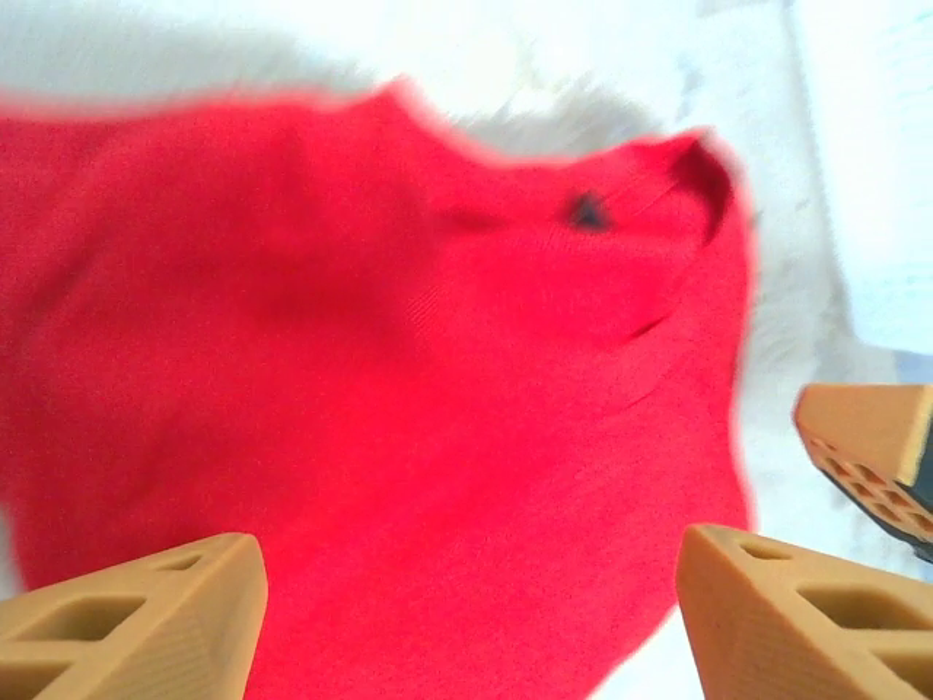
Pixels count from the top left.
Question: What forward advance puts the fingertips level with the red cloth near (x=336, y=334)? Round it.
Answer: ~0.06 meters

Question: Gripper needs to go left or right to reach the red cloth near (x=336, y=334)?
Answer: left

